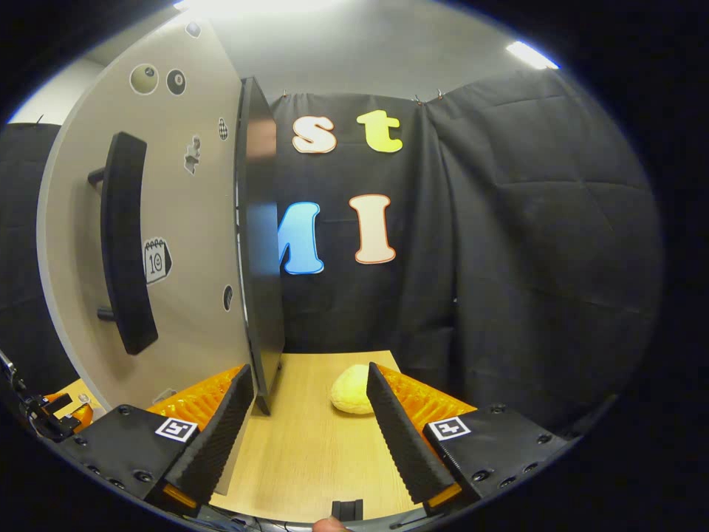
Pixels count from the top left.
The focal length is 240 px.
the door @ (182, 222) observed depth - 18 cm.
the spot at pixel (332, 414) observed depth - 44 cm.
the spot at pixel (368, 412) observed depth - 44 cm.
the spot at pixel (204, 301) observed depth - 22 cm.
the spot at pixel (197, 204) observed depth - 21 cm.
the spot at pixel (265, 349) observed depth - 41 cm.
